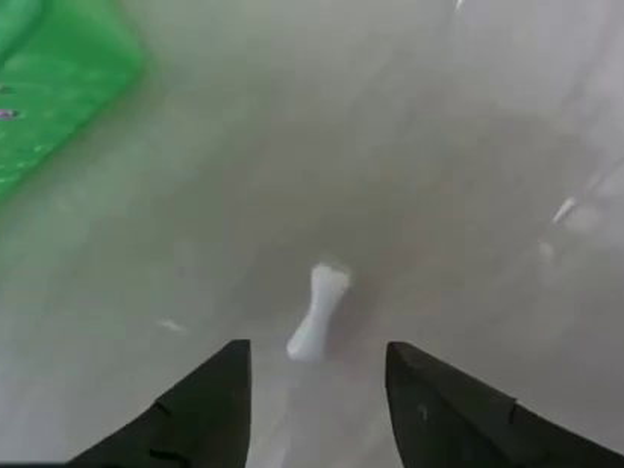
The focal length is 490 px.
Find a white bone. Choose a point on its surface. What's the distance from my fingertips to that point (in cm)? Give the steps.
Where the fingertips would meet: pixel (321, 362), depth ~ 11.0 cm
White bone: pixel (312, 311), depth ~ 12.4 cm
Ahead = object depth - fingertip depth = 12.4 - 11.0 = 1.4 cm
Right of the fingertips ~ -0.1 cm
Down from the fingertips ~ -1.0 cm
Distance = sqrt(ahead**2 + right**2 + down**2) = sqrt(1.4**2 + (-0.1)**2 + (-1.0)**2) = 1.7 cm
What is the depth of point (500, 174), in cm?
10.8
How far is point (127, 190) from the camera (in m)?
0.131
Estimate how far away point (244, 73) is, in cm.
11.8
